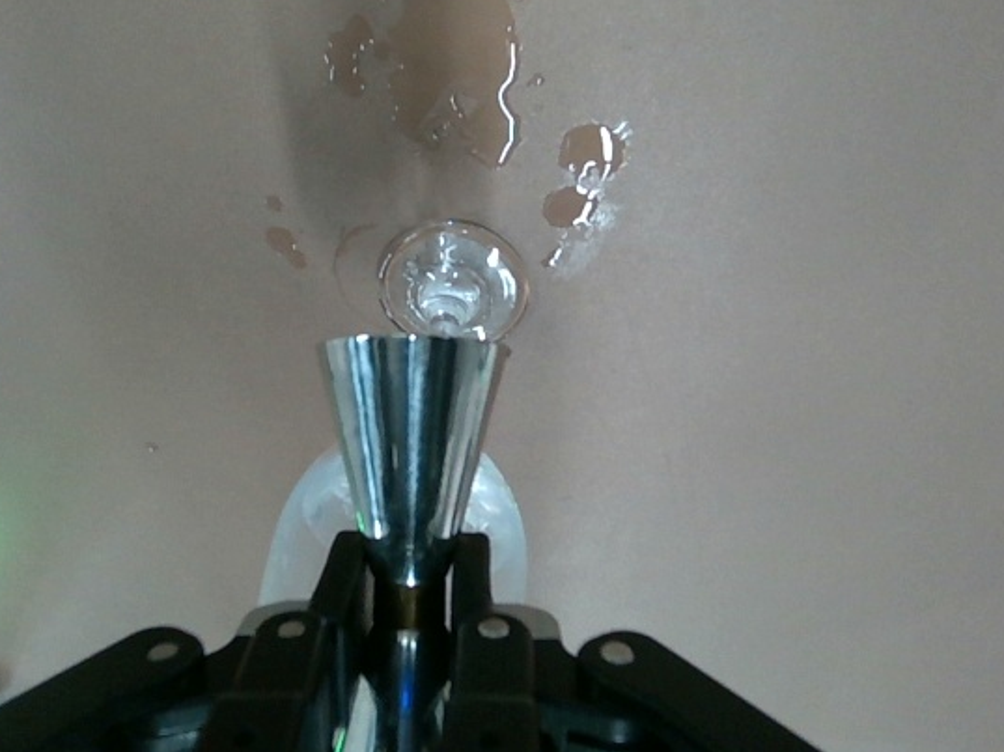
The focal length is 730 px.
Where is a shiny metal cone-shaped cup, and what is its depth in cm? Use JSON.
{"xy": [409, 396], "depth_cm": 13.5}
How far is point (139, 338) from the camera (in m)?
0.371
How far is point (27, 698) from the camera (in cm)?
10.0
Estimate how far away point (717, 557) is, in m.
0.430
